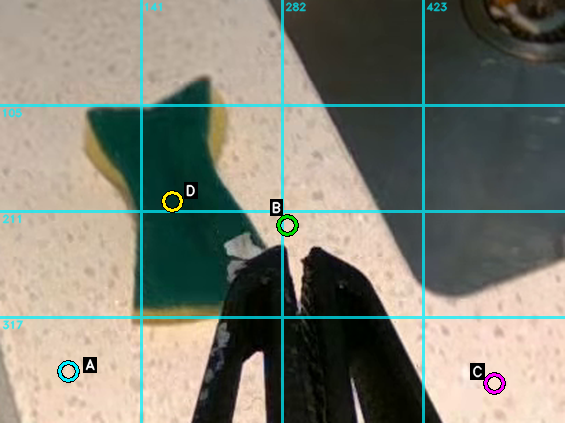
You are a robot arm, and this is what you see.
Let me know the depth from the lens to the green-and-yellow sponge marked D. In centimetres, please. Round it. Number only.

35

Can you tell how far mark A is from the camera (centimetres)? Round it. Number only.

32

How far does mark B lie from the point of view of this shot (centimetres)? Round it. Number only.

35

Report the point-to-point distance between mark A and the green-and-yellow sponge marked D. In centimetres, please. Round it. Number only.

8

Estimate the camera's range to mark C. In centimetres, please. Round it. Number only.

32

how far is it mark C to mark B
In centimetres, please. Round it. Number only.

10

